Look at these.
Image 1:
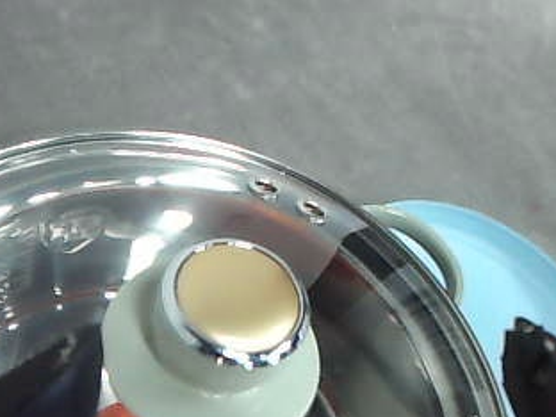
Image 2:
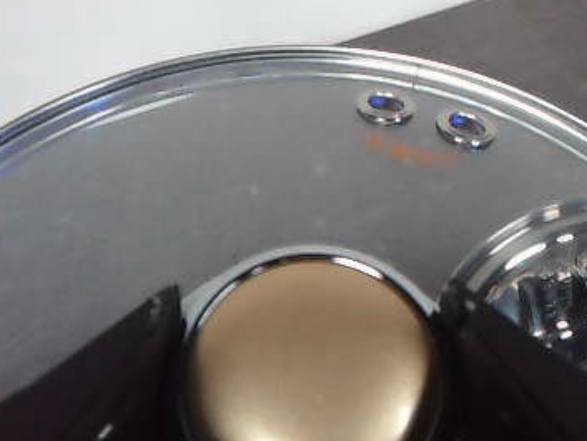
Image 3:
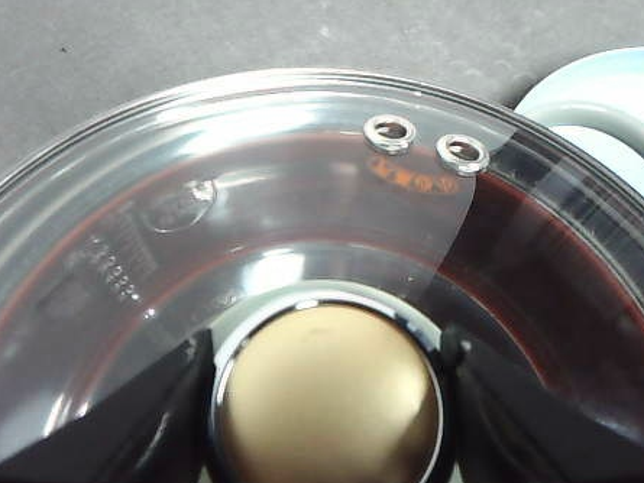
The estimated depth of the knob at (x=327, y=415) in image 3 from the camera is 0.113 m.
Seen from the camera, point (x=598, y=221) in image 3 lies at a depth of 0.206 m.
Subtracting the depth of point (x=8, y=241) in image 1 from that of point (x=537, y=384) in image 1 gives -0.210 m.
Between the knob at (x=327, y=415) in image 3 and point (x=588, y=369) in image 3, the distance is 0.127 m.
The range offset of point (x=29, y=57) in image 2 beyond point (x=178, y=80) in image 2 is 0.549 m.
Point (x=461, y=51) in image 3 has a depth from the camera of 0.407 m.
